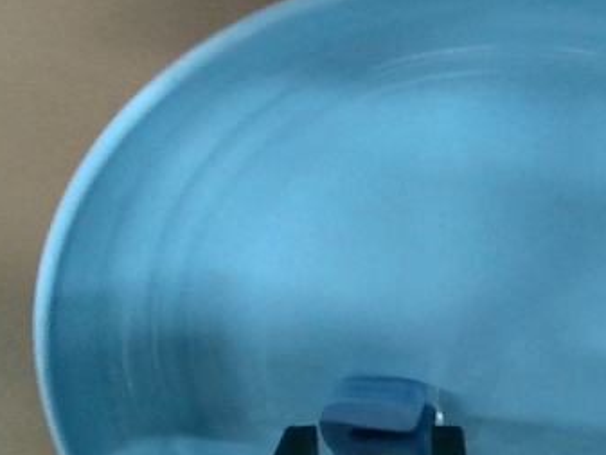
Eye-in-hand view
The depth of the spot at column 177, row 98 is 4.8 inches.
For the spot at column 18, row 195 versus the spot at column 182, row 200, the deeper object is the spot at column 18, row 195.
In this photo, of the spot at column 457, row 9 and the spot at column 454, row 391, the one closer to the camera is the spot at column 457, row 9.
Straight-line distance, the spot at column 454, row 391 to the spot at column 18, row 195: 4.2 inches.
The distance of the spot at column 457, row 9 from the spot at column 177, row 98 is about 1.9 inches.
